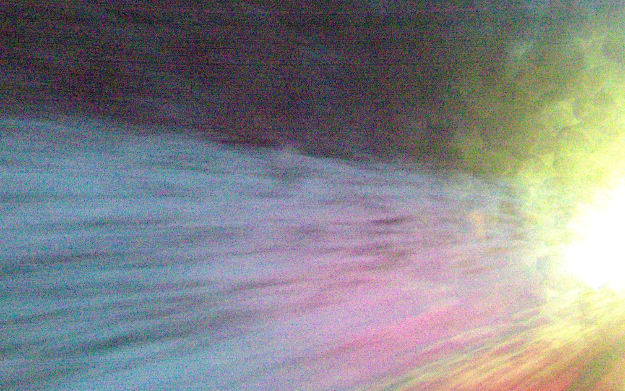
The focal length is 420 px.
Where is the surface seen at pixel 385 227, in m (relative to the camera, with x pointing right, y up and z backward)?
(1.12, -0.47, -6.40)

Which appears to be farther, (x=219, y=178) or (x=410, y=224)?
(x=410, y=224)

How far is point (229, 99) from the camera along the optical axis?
7.21 metres

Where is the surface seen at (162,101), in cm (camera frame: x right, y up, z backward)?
(-233, 141, -642)

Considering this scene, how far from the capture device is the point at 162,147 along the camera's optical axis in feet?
18.1

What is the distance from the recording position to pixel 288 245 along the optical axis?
16.6ft

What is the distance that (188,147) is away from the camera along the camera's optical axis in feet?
19.0

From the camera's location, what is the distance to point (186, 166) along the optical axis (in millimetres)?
5317

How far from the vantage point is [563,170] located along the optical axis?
18147 millimetres

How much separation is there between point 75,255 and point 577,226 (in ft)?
39.6

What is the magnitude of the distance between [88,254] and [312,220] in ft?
9.35

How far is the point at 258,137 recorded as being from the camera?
697 centimetres

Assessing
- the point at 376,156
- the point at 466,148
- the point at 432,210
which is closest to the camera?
the point at 432,210

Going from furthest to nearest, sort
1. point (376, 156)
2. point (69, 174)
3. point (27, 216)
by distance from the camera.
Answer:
point (376, 156) > point (69, 174) > point (27, 216)

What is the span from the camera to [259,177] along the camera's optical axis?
19.8 ft

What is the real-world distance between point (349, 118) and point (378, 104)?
221cm

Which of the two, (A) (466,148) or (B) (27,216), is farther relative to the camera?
(A) (466,148)

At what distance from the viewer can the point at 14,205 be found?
3.69 m

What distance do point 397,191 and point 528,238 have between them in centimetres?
354

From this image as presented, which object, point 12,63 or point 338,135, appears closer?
point 12,63

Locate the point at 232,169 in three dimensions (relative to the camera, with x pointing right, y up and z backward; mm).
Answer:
(-1134, 350, -5864)

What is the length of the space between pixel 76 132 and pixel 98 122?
0.43m

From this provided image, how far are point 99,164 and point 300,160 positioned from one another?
3.27m
